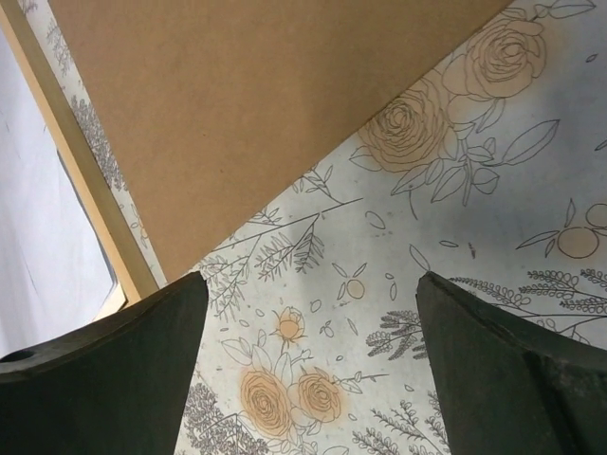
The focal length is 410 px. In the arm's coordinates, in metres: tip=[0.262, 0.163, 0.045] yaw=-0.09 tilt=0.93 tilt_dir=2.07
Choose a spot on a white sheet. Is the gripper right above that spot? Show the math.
White sheet: pixel (36, 280)
Going straight down, the gripper lands at: (367, 262)
Gap right in the image: about -0.373 m
Gap up in the image: about -0.067 m
Image right, in the arm's axes = (cos(yaw), sin(yaw)) = (cos(-0.09), sin(-0.09)) = (0.996, -0.090)
Image up, in the arm's axes = (-sin(yaw), cos(yaw)) = (0.090, 0.996)
Move = gap right * image right + gap up * image up = -0.373 * (0.996, -0.090) + (-0.067) * (0.090, 0.996) = (-0.378, -0.033) m
New position = tip + move = (0.262, 0.163) + (-0.378, -0.033) = (-0.116, 0.130) m
Length of the move = sqrt((-0.378)^2 + (-0.033)^2) = 0.379 m
Lined up (within 0.02 m)? 0.379 >= 0.02, so no
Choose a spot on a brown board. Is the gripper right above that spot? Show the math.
Brown board: pixel (234, 84)
Going straight down, the gripper lands at: (367, 262)
Gap right in the image: about -0.077 m
Gap up in the image: about 0.084 m
Image right, in the arm's axes = (cos(yaw), sin(yaw)) = (cos(-0.09), sin(-0.09)) = (0.996, -0.090)
Image up, in the arm's axes = (-sin(yaw), cos(yaw)) = (0.090, 0.996)
Move = gap right * image right + gap up * image up = -0.077 * (0.996, -0.090) + 0.084 * (0.090, 0.996) = (-0.069, 0.091) m
New position = tip + move = (0.262, 0.163) + (-0.069, 0.091) = (0.193, 0.254) m
Length of the move = sqrt((-0.069)^2 + 0.091^2) = 0.114 m
Lined up (within 0.02 m)? 0.114 >= 0.02, so no
